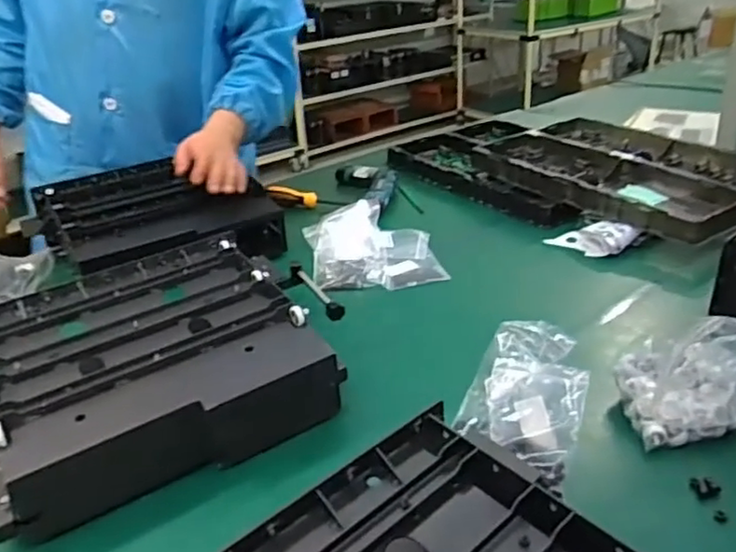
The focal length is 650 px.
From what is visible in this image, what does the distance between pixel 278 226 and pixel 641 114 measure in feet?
3.509

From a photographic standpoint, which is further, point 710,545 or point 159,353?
point 159,353

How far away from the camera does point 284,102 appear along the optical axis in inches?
47.55

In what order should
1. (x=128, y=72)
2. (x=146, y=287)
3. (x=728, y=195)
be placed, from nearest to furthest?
(x=146, y=287) < (x=728, y=195) < (x=128, y=72)

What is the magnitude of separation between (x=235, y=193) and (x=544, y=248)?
51.9 centimetres

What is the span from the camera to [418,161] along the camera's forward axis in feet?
4.554

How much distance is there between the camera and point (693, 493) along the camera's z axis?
1.969ft

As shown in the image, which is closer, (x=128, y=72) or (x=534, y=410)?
(x=534, y=410)

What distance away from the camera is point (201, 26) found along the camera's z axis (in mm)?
1151

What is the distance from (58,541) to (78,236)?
0.522 metres

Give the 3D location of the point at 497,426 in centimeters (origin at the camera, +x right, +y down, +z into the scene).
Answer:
(12.9, 15.0, 65.1)

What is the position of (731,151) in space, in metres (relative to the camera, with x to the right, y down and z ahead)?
(0.684, -0.234, 1.204)

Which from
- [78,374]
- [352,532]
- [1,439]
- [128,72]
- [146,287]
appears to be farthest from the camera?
[128,72]

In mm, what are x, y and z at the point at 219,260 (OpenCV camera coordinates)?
(-195, -21, 854)

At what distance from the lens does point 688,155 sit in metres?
1.220

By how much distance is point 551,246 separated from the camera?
3.521ft

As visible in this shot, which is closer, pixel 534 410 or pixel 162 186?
pixel 534 410

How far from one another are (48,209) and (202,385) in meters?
0.617

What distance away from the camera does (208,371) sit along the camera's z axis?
0.663 meters

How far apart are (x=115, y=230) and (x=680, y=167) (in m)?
1.000

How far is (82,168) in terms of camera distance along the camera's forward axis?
1.255m

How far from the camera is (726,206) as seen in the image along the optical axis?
100.5 centimetres

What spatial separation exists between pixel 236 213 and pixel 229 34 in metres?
0.379
